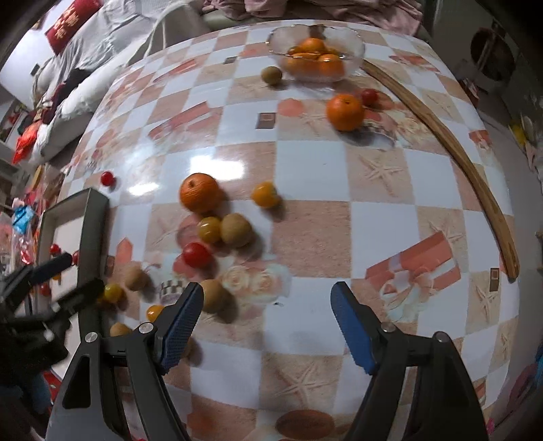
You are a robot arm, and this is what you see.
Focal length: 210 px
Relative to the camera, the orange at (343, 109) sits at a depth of 15.6 centimetres.
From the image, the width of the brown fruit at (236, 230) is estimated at 2.4 centimetres.
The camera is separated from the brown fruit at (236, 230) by 15.3 centimetres.
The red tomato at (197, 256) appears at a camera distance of 15.9 centimetres.
